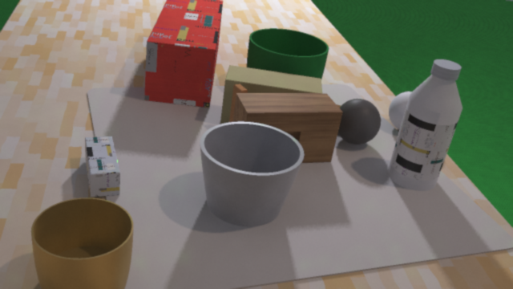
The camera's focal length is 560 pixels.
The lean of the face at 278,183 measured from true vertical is 9°.
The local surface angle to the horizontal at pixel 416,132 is 90°.
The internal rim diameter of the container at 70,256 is 75 millimetres.
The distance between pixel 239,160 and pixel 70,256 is 212 millimetres.
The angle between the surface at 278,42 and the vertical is 1°.
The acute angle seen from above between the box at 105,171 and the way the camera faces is 23°.
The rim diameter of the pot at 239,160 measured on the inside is 98 millimetres.
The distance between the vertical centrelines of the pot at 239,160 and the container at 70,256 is 190 millimetres.
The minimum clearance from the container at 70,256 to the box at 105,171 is 81 millimetres.
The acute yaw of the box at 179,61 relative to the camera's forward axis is 5°.
